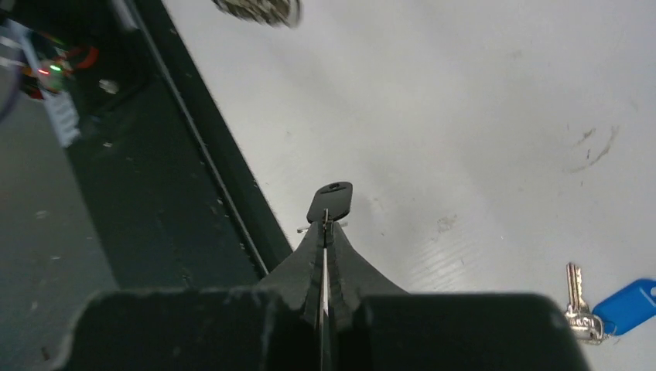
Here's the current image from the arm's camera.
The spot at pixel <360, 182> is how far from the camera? ~10.5 inches
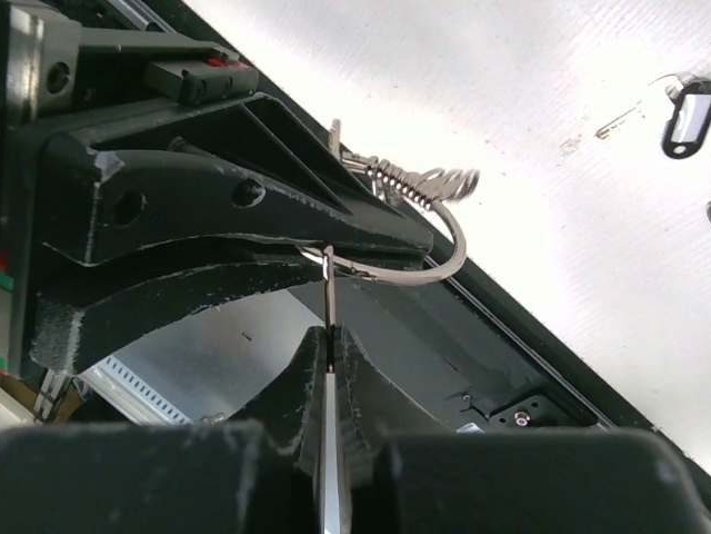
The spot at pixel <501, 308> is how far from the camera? ~16.9 inches
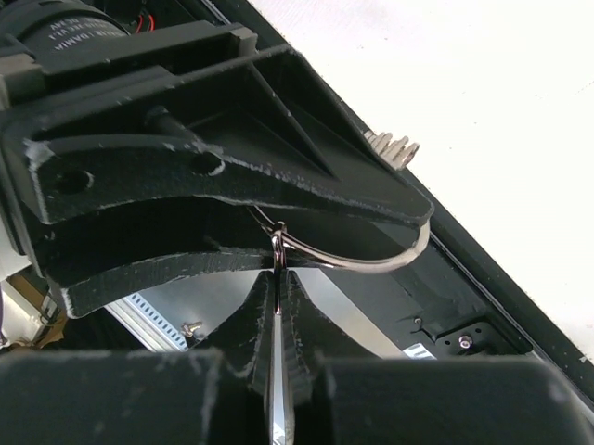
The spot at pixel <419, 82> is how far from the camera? ~13.6 inches
